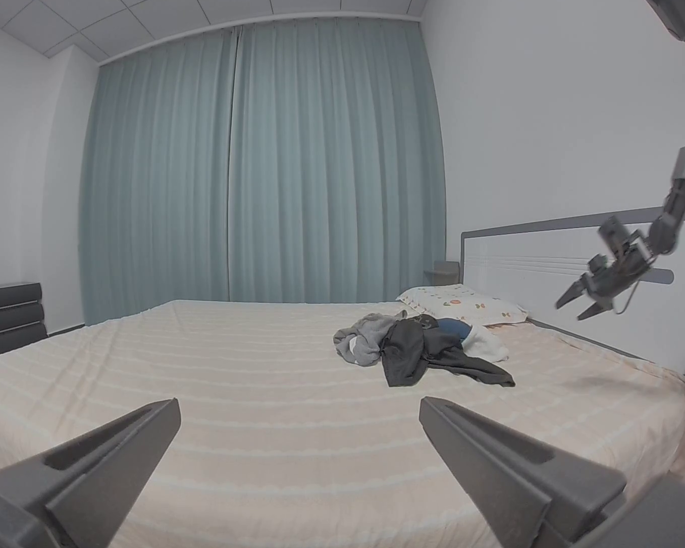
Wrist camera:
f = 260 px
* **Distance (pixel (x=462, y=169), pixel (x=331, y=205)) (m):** 0.97
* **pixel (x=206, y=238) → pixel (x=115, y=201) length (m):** 1.03
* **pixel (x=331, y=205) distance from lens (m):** 1.94
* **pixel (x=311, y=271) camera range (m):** 1.96
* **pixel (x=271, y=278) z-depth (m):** 1.94
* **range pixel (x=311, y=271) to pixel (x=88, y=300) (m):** 2.24
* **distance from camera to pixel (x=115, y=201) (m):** 1.76
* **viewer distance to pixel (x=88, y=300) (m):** 1.80
